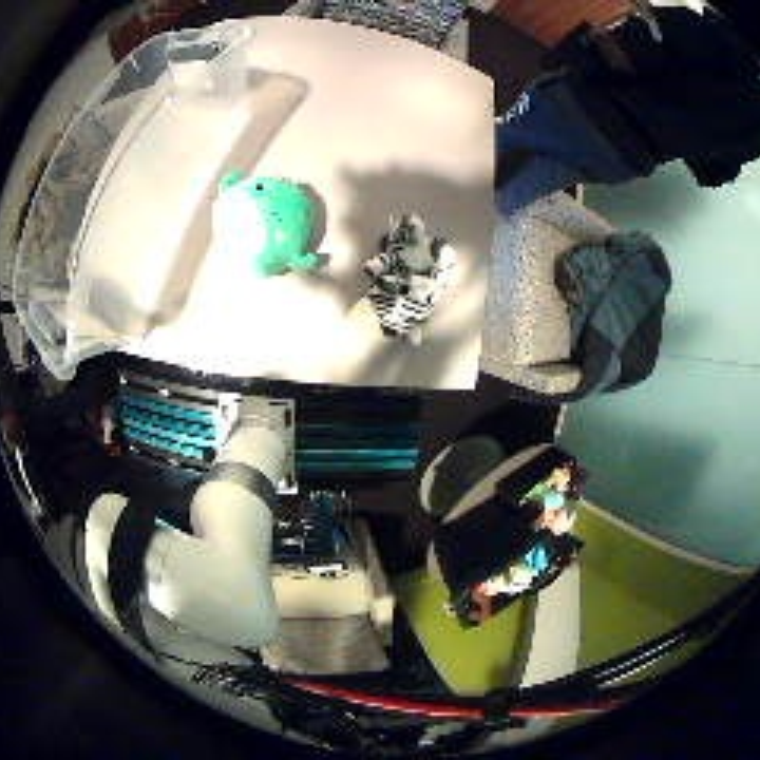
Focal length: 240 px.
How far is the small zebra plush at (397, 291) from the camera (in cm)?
34.5
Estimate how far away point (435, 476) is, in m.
1.279
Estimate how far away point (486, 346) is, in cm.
111.6
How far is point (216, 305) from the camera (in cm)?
27.3
